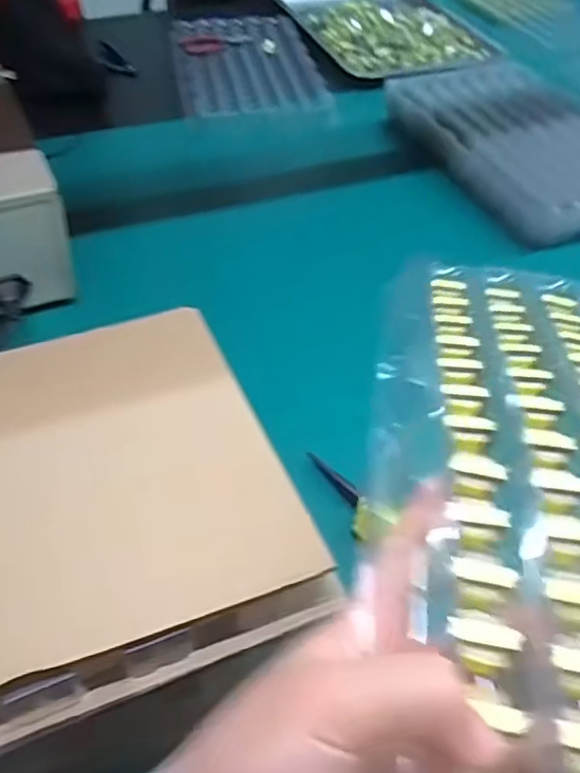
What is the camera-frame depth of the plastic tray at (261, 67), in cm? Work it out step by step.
Edges: (174, 70), (315, 62)
Physical span across the line of sight ≈ 21.9 cm
Span in pixels = √((315 − 174)² + (70 − 62)²) = 141 px
Focal length ≈ 640 px
Distance = focal length × physical span ÷ span in pixels = 640 × 21.9 ÷ 141 = 99.4 cm
